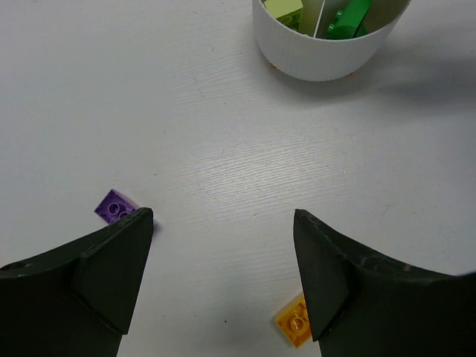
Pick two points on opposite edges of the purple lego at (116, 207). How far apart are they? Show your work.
Physical size ≈ 3.2 cm
Edge pixels: (105, 221), (124, 198)
Size in pixels = √((124 - 105)² + (221 - 198)²) = 30 px
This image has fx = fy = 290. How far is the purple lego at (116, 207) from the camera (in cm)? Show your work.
Depth = focal length × physical size / size in pixels = 290 × 3.2 / 30 = 30.9 cm
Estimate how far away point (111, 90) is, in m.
0.363
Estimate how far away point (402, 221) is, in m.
0.309
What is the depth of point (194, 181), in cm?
33.4
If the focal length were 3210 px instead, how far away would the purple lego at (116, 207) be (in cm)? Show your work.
Depth = focal length × physical size / size in pixels = 3210 × 3.2 / 30 = 342.4 cm
